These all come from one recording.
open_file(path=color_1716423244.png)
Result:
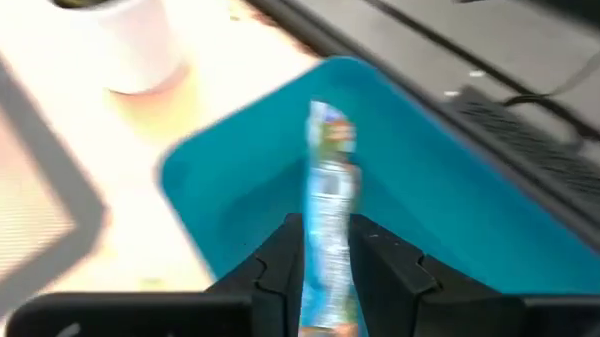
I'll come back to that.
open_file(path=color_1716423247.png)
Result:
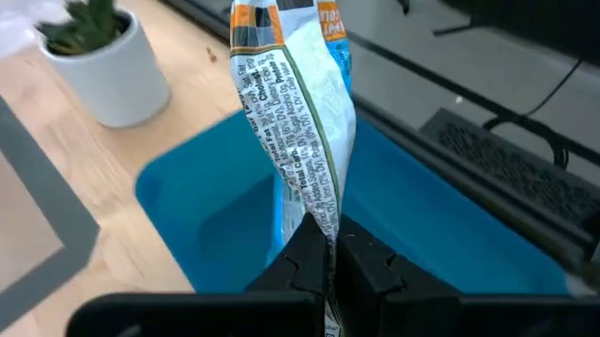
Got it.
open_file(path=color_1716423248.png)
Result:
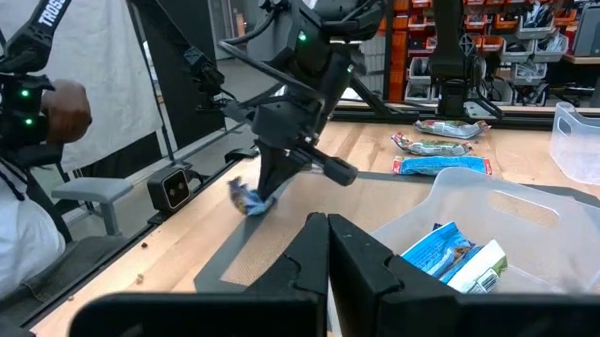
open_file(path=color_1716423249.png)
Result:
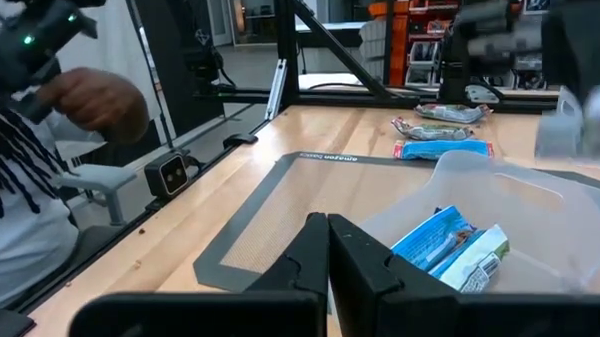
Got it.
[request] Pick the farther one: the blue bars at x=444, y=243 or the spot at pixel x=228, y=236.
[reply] spot at pixel x=228, y=236
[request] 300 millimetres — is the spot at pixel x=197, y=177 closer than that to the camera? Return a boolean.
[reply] false
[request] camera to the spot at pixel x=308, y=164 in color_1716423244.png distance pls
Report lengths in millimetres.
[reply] 220
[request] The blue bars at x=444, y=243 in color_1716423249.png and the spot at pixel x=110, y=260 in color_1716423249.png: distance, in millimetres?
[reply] 327
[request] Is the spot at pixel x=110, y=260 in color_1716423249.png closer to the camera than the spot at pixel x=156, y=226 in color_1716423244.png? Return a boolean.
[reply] false
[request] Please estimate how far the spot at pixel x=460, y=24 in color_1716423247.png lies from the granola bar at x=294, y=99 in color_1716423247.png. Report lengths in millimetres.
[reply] 2178
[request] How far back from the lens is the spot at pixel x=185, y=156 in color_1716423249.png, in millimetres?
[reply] 450
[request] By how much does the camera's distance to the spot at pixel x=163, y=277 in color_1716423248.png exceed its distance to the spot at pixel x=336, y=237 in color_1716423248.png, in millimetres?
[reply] 237
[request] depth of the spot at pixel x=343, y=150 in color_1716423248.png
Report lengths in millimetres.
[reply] 605
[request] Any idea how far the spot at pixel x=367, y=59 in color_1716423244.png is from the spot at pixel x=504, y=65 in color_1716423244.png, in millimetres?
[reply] 1524
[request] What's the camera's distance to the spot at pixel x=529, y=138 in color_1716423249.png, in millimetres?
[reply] 532
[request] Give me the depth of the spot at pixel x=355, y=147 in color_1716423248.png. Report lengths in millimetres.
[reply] 612
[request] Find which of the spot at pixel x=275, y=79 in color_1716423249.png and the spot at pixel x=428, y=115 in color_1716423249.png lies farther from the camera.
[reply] spot at pixel x=275, y=79 in color_1716423249.png
